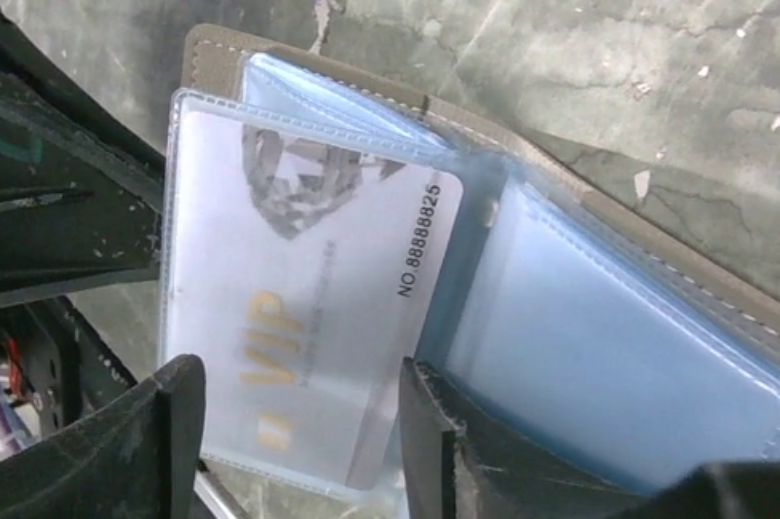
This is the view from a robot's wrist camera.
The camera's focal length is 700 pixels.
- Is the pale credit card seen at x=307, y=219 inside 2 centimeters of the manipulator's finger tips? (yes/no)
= No.
